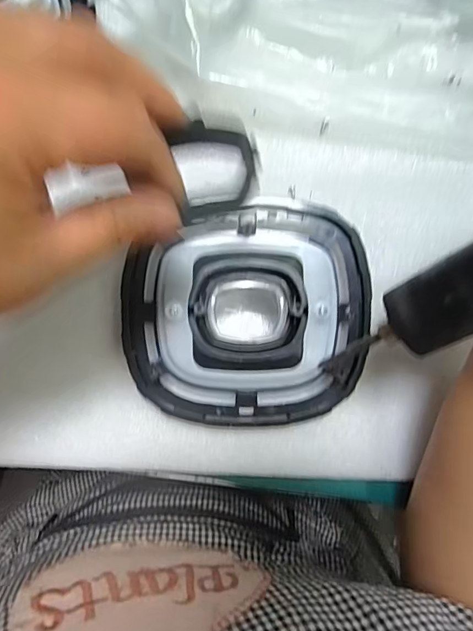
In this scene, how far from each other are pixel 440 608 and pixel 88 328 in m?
0.23

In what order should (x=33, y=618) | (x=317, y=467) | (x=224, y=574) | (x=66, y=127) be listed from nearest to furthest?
(x=66, y=127) < (x=33, y=618) < (x=224, y=574) < (x=317, y=467)

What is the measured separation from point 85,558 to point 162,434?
78 mm

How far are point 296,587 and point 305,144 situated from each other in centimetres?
24.6

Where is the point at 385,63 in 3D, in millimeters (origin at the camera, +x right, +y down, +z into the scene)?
(92, -155, 278)

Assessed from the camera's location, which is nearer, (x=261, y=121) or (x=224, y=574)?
(x=224, y=574)

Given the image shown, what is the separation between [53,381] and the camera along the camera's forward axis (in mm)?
267

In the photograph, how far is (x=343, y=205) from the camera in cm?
27.6

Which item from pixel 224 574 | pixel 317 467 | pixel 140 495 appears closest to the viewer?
pixel 224 574

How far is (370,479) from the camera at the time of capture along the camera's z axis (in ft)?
0.88

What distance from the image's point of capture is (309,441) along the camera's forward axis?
0.27m

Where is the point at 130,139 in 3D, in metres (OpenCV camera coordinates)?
(-0.032, -0.053, 0.134)

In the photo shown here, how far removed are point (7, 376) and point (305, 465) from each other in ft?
0.62

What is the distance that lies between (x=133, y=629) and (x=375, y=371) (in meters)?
0.19

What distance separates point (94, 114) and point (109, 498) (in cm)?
29.8

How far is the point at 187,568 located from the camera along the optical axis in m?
0.23

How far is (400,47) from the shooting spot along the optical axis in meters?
0.28

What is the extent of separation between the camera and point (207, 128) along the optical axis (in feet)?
0.57

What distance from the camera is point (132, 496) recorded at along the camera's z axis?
1.118 ft

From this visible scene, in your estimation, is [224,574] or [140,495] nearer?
[224,574]

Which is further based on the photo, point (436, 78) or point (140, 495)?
point (140, 495)

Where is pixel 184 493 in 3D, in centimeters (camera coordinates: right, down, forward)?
(-4.2, 14.5, 35.2)

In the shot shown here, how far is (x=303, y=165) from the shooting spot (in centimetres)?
27.6
